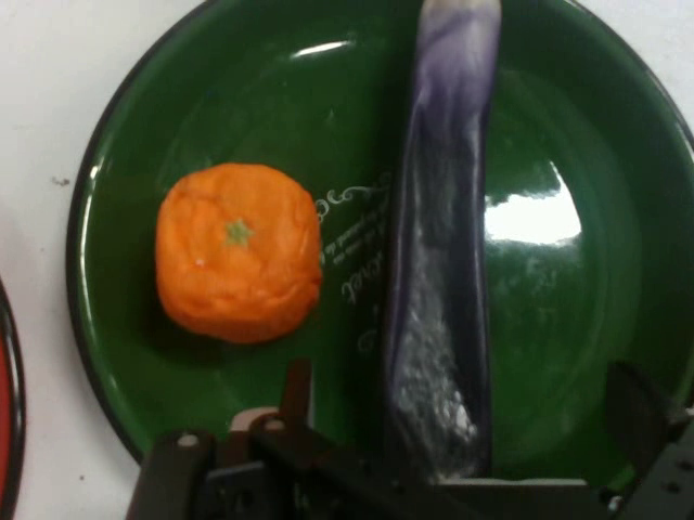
What's the grasp width for the orange seen at (240, 276) in cm? Round it.
Answer: 5
Please report the distance between the lens and the eggplant seen at (435, 320). In cm, please. Round it.
Answer: 21
